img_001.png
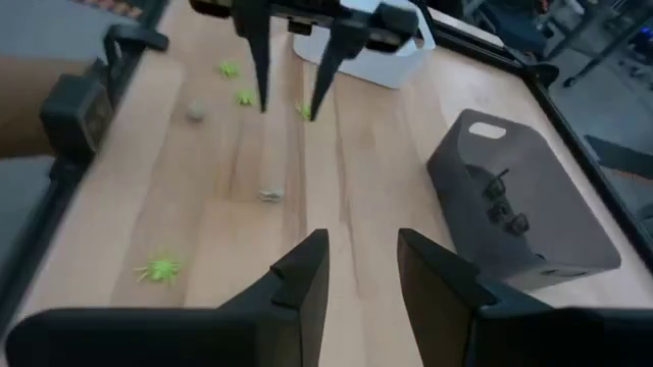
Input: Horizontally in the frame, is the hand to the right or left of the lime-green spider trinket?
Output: right
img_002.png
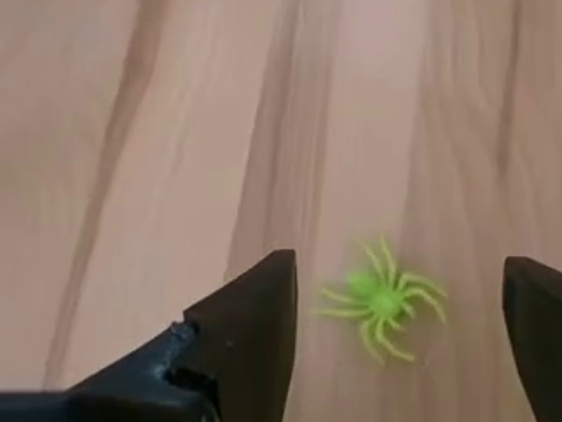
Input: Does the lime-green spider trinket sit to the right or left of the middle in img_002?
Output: right
